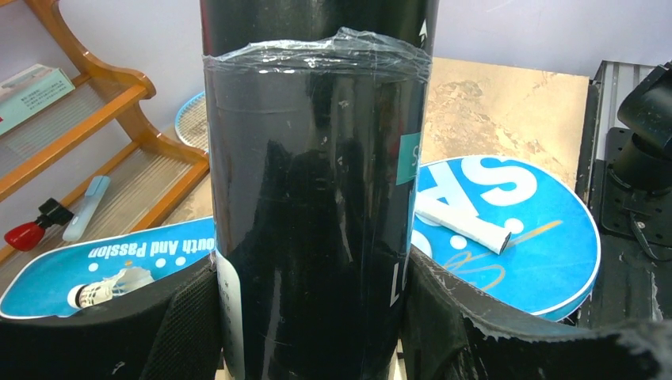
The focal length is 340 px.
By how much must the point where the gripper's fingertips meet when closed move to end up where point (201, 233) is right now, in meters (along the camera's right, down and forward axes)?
(-0.176, 0.029, 0.299)

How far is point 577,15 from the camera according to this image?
0.583 m

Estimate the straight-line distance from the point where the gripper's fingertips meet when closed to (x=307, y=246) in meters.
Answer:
0.064

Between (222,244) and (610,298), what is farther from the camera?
(610,298)

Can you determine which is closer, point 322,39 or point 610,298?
point 322,39

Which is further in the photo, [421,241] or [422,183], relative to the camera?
[422,183]

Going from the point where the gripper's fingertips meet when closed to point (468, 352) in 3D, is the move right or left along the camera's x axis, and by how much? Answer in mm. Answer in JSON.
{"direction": "right", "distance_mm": 37}

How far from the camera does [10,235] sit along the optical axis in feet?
1.510

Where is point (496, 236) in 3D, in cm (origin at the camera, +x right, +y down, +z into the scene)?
(17.8, 4.9, 38.9)

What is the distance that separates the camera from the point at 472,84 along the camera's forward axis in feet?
2.081

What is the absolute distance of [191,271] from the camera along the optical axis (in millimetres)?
110

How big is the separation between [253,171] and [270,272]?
27mm

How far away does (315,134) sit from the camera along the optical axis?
7.7 centimetres

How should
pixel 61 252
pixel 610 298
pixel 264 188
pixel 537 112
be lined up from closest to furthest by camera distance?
pixel 264 188 → pixel 610 298 → pixel 61 252 → pixel 537 112

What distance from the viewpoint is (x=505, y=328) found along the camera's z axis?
67 millimetres

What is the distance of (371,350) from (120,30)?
2.220 ft

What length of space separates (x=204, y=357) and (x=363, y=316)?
2.16 inches

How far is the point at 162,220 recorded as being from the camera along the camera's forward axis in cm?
50.4

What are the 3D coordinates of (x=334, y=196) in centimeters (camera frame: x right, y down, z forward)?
(-0.1, 0.1, 8.2)

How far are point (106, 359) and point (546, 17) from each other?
2.512ft

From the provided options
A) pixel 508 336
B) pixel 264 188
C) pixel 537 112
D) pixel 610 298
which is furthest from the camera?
pixel 537 112

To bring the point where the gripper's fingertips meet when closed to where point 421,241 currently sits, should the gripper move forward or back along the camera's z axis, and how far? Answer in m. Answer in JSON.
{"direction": "forward", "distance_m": 0.265}

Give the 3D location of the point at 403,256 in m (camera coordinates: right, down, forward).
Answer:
(0.019, 0.019, 0.104)

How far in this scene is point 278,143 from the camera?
0.257 feet

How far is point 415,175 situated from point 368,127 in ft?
0.085

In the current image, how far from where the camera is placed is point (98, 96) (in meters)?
0.513

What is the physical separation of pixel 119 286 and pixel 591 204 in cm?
55.9
